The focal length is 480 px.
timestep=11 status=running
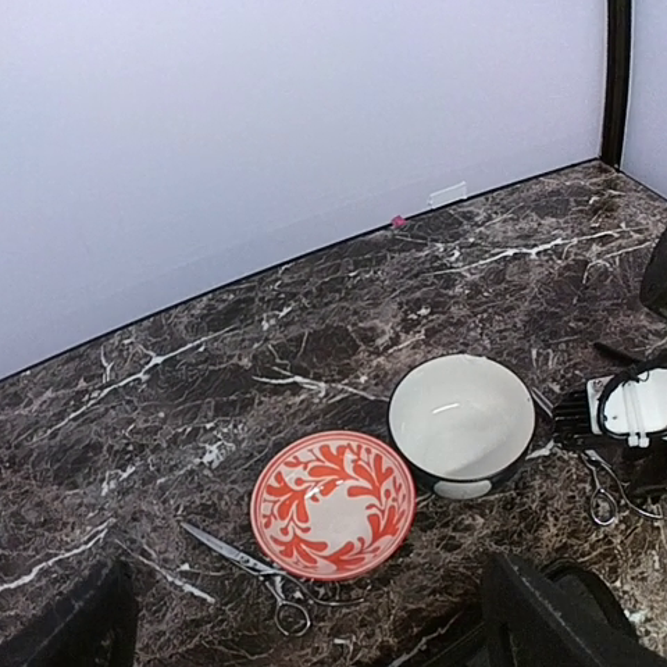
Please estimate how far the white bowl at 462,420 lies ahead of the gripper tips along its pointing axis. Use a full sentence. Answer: Counting only the direction the gripper points, the white bowl at 462,420 is ahead of the jaw tips by 24 cm.
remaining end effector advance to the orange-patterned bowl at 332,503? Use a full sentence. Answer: The gripper's remaining advance to be level with the orange-patterned bowl at 332,503 is 21 cm.
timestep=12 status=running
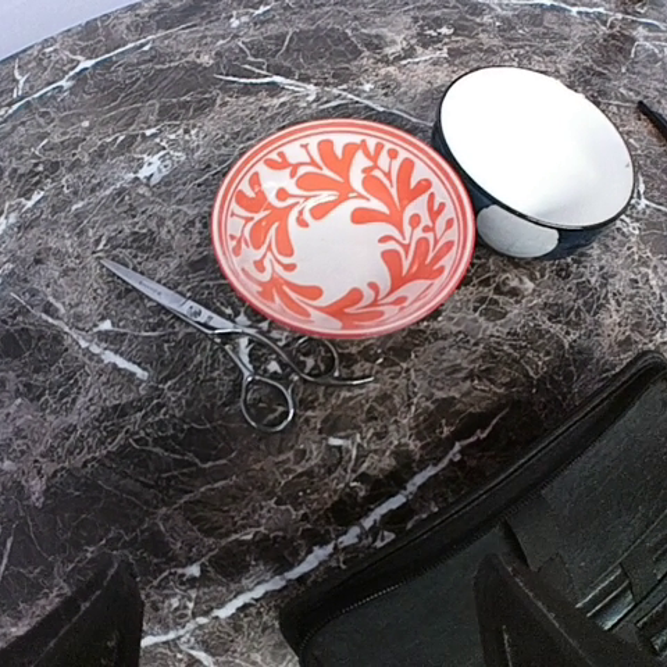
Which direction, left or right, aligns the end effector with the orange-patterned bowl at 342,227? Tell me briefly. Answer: The orange-patterned bowl at 342,227 lies to the gripper's right.
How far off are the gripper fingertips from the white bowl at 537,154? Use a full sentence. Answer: From the end effector fingertips to the white bowl at 537,154 it is 26 cm.
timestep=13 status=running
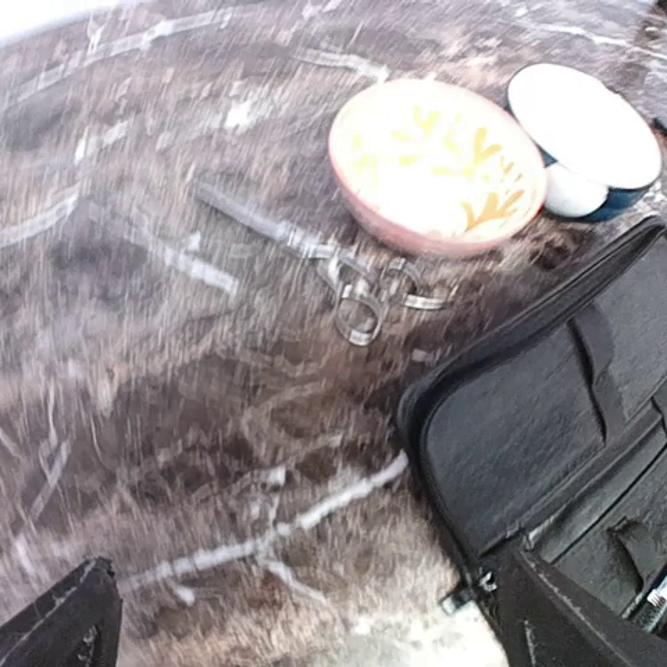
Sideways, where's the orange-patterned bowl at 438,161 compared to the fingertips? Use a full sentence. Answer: The off-center distance of the orange-patterned bowl at 438,161 from the gripper centerline is 8 cm to the right.
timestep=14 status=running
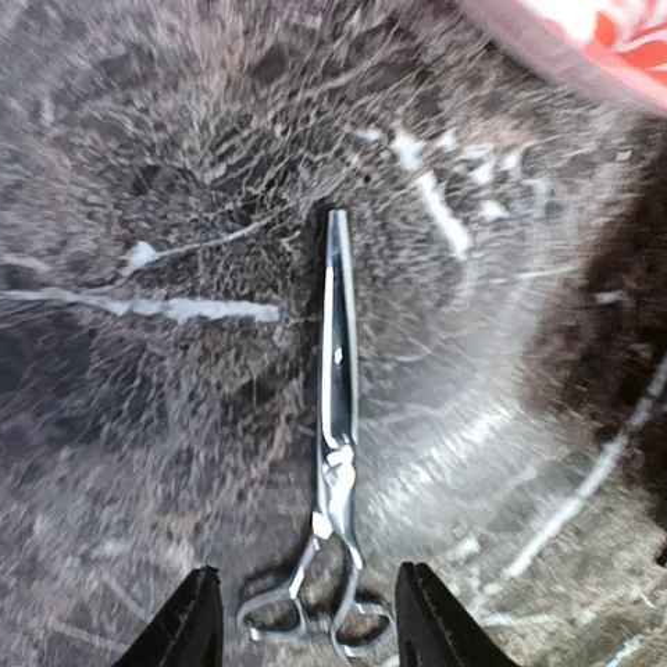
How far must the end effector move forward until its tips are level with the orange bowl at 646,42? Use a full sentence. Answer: The forward offset of the orange bowl at 646,42 from the gripper's fingertips along the gripper's pointing direction is 6 cm.
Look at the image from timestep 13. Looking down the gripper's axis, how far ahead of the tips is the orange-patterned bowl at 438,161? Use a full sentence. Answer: Looking down the gripper's axis, the fingertips are behind the orange-patterned bowl at 438,161 by 23 cm.
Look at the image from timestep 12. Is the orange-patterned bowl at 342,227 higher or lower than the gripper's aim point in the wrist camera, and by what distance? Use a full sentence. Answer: Relative to where the jaws point in the wrist view, the orange-patterned bowl at 342,227 is 4 cm up.
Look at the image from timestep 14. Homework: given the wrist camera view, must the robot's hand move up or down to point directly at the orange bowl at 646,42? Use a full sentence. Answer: Aiming the end effector at the orange bowl at 646,42 requires, in the camera image, a move up.
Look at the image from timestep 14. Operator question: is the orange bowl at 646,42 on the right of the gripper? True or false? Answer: true
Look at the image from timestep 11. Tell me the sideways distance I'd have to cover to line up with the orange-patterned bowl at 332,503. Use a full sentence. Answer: The lateral shift required before the jaws line up with the orange-patterned bowl at 332,503 is 2 cm to the right.
